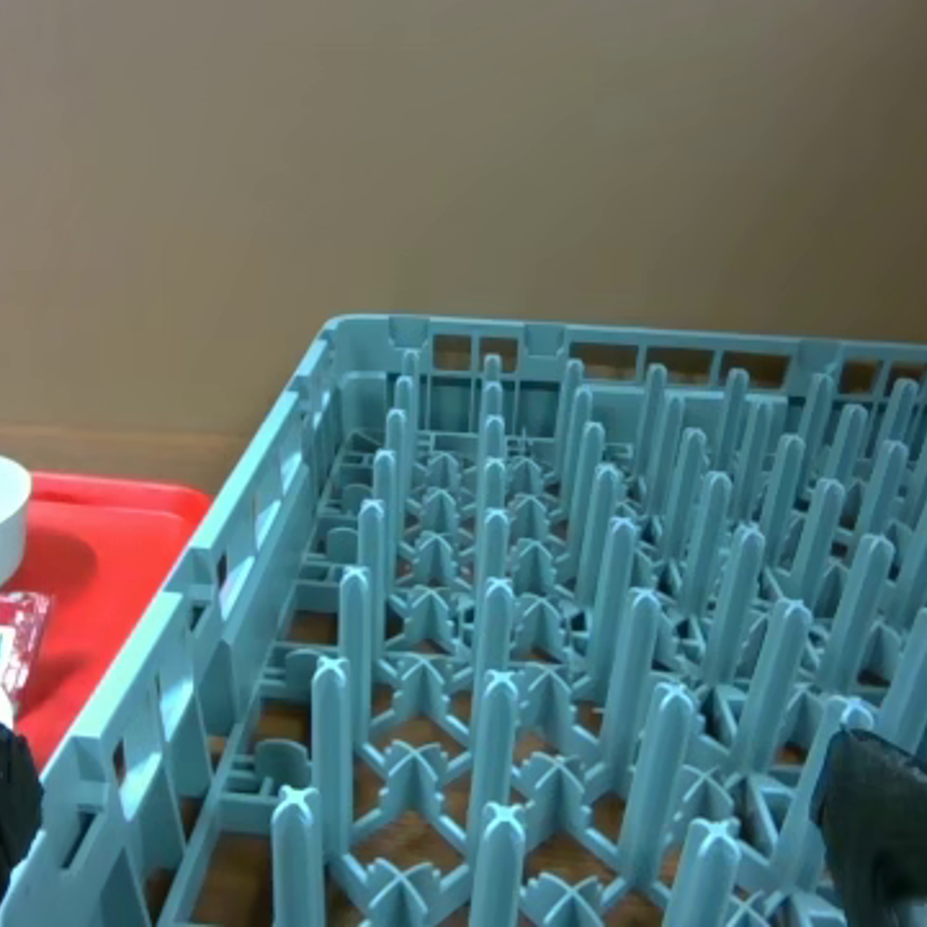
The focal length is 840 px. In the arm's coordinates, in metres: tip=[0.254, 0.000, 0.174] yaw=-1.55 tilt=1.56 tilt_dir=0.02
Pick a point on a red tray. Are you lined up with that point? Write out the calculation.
Red tray: at (112, 526)
Where the gripper would land if it went straight down: below the picture
Error right in the picture ≈ -0.181 m
Error up in the picture ≈ 0.359 m
Picture right, in the arm's axes = (cos(yaw), sin(yaw)) = (cos(-1.55), sin(-1.55)) = (0.021, -1.000)
Picture up, in the arm's axes = (-sin(yaw), cos(yaw)) = (1.000, 0.021)
Move = error right * picture right + error up * picture up = -0.181 * (0.021, -1.000) + 0.359 * (1.000, 0.021) = (0.355, 0.189) m
New position = tip + move = (0.254, 0.000) + (0.355, 0.189) = (0.609, 0.189) m
Length of the move = sqrt(0.355^2 + 0.189^2) = 0.402 m
Lined up (within 0.02 m)? 0.402 >= 0.02, so no
